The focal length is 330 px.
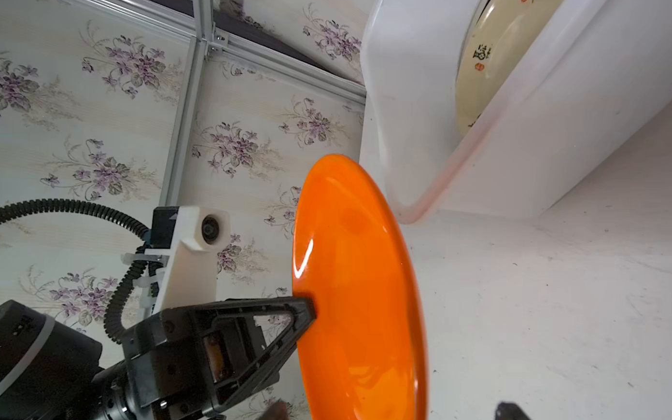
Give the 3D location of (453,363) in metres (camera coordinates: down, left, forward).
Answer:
(0.176, -0.145, 0.369)

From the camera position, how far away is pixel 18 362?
0.727ft

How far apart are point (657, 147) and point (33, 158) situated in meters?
0.92

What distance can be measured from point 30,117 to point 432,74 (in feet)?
2.41

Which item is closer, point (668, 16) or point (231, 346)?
point (668, 16)

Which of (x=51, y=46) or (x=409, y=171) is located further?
(x=51, y=46)

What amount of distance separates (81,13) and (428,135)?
0.77 m

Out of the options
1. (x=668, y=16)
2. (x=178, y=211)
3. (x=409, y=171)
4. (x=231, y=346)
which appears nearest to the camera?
(x=668, y=16)

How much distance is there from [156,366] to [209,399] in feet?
0.12

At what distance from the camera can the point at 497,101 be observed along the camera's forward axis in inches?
6.82

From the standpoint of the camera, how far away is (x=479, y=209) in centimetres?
25.4

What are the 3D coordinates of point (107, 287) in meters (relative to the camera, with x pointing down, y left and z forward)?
(0.144, 0.432, 0.704)

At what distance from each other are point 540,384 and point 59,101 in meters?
0.90

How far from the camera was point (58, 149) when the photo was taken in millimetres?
714

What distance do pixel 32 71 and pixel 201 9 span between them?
32.3cm

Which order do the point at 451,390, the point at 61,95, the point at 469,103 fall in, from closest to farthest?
1. the point at 469,103
2. the point at 451,390
3. the point at 61,95

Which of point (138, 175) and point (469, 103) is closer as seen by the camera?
point (469, 103)

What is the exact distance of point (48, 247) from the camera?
0.69m

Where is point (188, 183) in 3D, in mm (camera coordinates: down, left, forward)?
(-50, 310, 773)

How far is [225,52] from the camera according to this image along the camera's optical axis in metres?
0.82

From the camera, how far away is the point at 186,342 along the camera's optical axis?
22.1 cm

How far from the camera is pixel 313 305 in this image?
0.22 meters

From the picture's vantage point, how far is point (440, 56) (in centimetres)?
43.4
